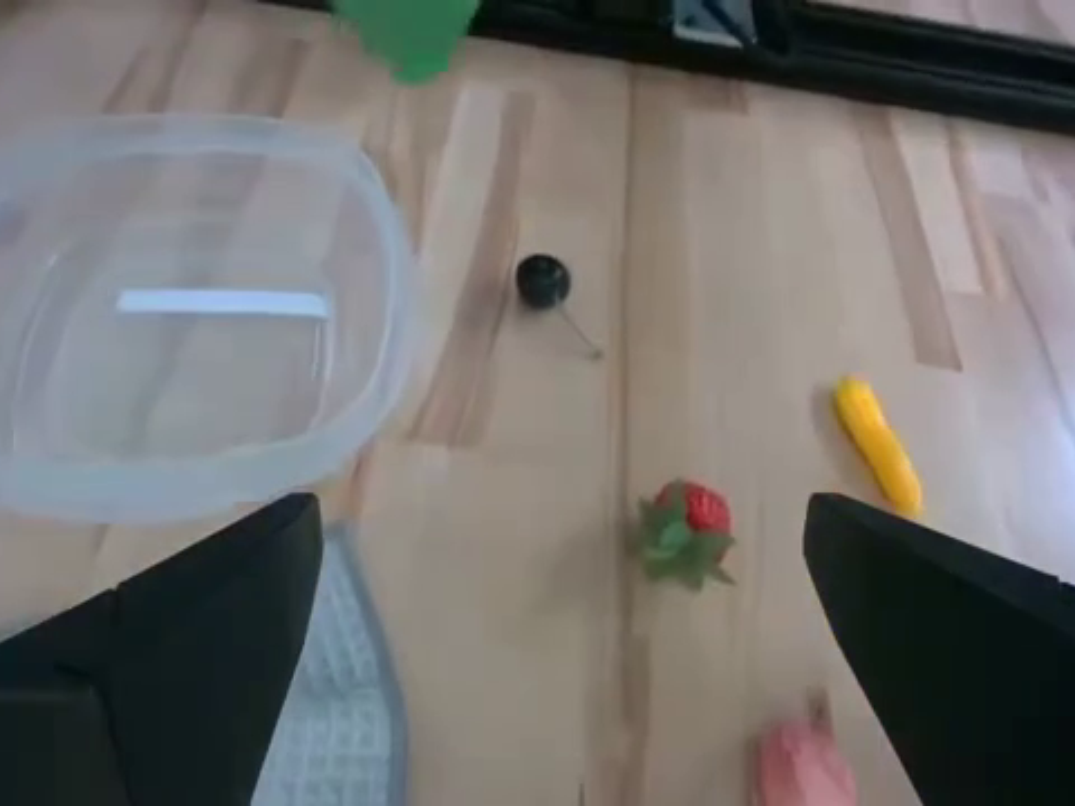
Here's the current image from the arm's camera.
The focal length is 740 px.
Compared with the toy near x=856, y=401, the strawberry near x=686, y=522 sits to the left in the photo.
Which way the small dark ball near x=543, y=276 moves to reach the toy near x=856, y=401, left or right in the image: right.
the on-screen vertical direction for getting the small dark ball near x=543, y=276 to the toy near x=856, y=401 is down
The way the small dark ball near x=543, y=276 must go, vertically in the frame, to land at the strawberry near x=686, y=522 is down.
